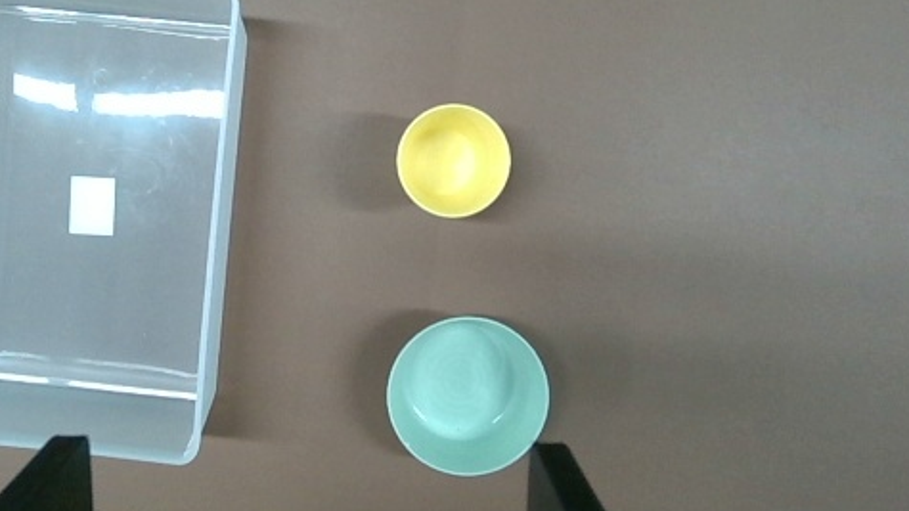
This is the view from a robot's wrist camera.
Give me the width of the bowl, please. Tell me briefly.
Around 13 cm, I'd say.
How much distance separates the camera from the bowl? Tell me briefly.
I'd estimate 59 cm.
